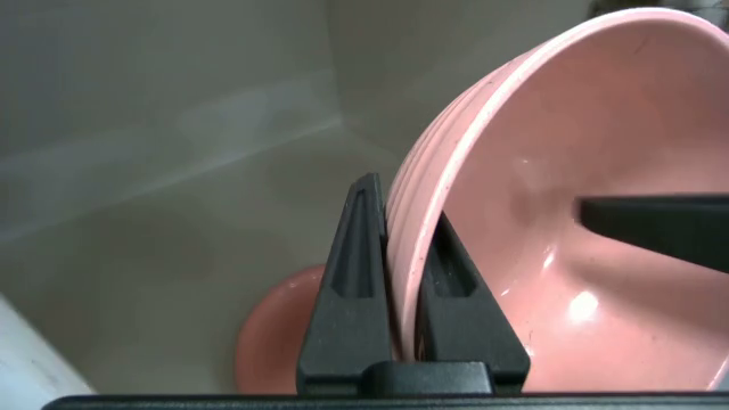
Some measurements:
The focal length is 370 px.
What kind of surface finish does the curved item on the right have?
Smooth and glossy
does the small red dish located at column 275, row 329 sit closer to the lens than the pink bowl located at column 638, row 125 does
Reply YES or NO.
NO.
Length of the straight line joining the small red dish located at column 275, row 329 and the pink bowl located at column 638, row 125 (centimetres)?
30.1 centimeters.
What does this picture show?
A black gripper holds glossy pink dishware by the rim, with another pink piece below it against a plain grey-green background.
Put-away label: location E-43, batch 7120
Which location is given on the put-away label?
E-43
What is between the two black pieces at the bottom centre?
The rim of the pink dishware is between them.
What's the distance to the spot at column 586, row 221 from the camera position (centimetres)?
15.7 centimeters.
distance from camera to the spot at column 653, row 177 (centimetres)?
14.6 centimeters.
